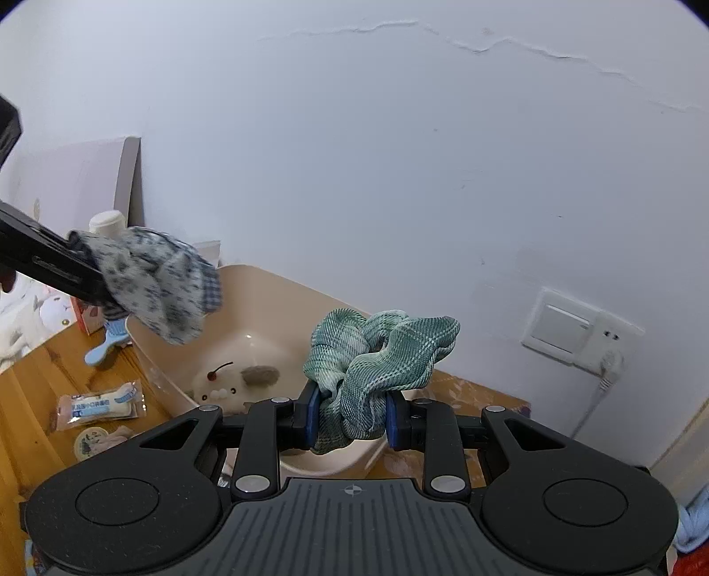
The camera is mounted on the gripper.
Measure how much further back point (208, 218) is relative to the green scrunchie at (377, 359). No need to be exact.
17 inches

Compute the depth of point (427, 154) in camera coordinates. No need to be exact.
14 inches

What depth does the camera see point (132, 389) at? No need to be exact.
13 inches

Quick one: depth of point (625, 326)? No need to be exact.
13 inches

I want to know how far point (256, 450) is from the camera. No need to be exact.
3 inches

